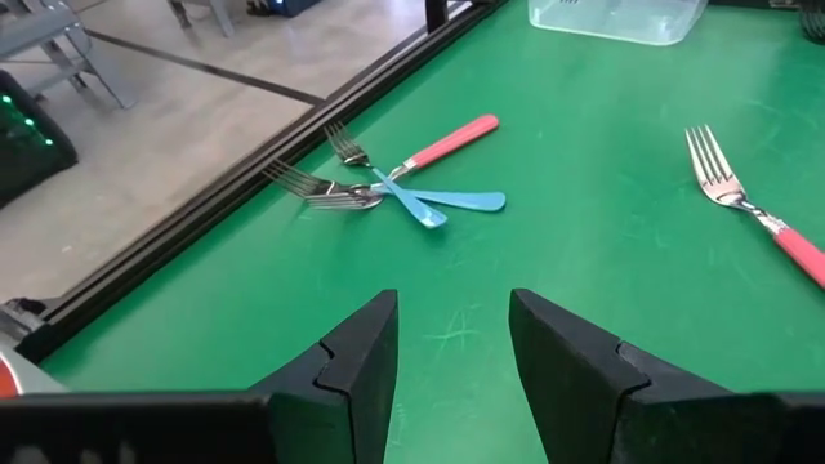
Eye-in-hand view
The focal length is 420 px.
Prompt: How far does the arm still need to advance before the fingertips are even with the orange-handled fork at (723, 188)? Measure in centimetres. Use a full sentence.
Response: To be level with the orange-handled fork at (723, 188), the gripper must still advance 20.1 cm.

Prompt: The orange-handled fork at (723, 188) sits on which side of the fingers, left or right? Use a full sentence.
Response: The orange-handled fork at (723, 188) lies to the gripper's right.

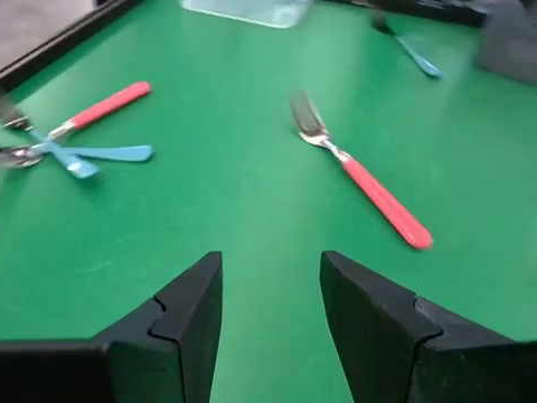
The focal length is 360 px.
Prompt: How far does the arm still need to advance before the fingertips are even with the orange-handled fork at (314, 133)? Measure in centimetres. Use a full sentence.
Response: To be level with the orange-handled fork at (314, 133), the gripper must still advance 26.2 cm.

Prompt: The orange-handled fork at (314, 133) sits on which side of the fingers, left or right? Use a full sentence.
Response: The orange-handled fork at (314, 133) lies to the gripper's right.

